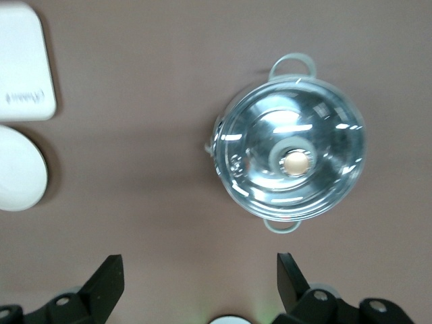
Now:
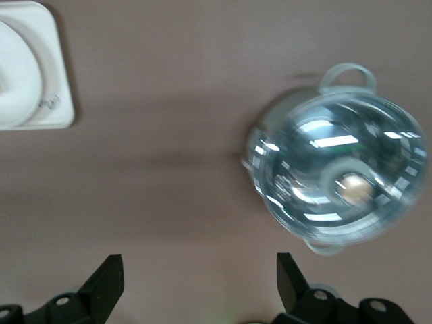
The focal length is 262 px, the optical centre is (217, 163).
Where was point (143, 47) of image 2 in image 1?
[117, 44]
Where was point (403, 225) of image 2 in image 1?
[363, 212]
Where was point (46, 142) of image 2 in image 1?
[29, 131]
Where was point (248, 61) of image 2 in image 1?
[211, 56]
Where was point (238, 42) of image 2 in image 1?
[202, 39]
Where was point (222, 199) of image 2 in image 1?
[192, 186]
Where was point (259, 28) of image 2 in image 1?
[220, 27]
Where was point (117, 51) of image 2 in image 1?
[94, 47]
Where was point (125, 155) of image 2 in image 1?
[102, 144]
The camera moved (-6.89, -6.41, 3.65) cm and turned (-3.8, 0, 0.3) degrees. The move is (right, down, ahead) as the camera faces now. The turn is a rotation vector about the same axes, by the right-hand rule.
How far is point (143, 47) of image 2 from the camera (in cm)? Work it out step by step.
Match in image 1: (117, 44)
Lens distortion: small
With the camera's turn undone = (117, 44) rotated by (3.8, 0, -0.3) degrees = (113, 23)
Parallax in x = 113 - 143 = -30 px
Pixels from centre = 113 - 217 = -104 px
Depth = (focal length * move right - pixels from centre * move ahead) / parallax = (262 * (-6.89) - (-104) * 3.65) / (-30) = (-1805.18 - (-379.6)) / (-30) = -1425.58 / (-30) = 47.5 cm
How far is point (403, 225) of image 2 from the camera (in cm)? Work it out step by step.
Match in image 1: (363, 212)
Lens distortion: small
With the camera's turn undone = (363, 212) rotated by (3.8, 0, -0.3) degrees = (362, 193)
Parallax in x = 362 - 403 = -41 px
Pixels from centre = 362 - 217 = 145 px
Depth = (focal length * move right - pixels from centre * move ahead) / parallax = (262 * (-6.89) - 145 * 3.65) / (-41) = (-1805.18 - 529.25) / (-41) = -2334.43 / (-41) = 56.9 cm
